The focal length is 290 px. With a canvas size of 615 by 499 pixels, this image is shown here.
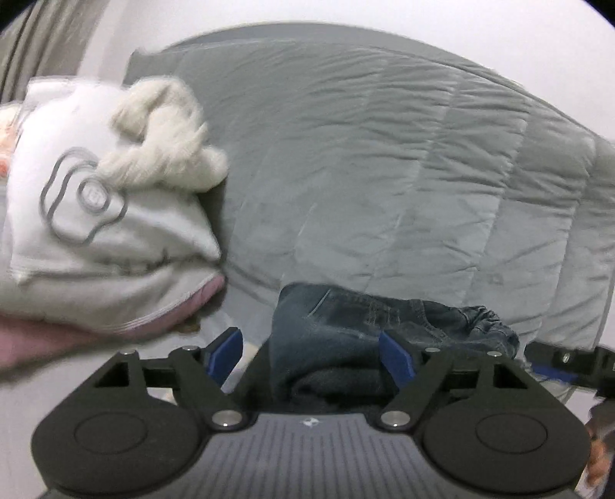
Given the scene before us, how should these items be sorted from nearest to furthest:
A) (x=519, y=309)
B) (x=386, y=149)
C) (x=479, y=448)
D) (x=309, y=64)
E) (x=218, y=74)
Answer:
(x=479, y=448) → (x=519, y=309) → (x=386, y=149) → (x=309, y=64) → (x=218, y=74)

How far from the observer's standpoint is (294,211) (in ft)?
1.63

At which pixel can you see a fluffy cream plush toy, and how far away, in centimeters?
[165,142], 39.9 centimeters

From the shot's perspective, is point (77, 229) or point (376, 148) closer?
point (77, 229)

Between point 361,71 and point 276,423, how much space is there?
59.0 cm

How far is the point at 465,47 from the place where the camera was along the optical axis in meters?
0.39

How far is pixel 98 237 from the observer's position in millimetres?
315

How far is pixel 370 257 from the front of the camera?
17.06 inches

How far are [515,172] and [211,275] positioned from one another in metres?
0.55

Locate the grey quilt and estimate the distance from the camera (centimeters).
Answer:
(384, 173), 44.0 centimeters

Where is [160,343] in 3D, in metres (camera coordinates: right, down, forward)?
(-0.240, 0.125, 0.409)

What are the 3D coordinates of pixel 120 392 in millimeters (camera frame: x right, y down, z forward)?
(-53, 35, 62)

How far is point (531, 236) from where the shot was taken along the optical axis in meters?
0.34

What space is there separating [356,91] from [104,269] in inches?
20.57

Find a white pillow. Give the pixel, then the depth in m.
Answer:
[96, 238], 0.313 m

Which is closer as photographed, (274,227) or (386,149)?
(386,149)

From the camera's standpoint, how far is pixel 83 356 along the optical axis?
0.31m

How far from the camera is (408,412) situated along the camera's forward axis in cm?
6.3

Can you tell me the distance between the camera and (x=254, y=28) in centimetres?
59.4

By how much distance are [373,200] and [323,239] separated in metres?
0.10
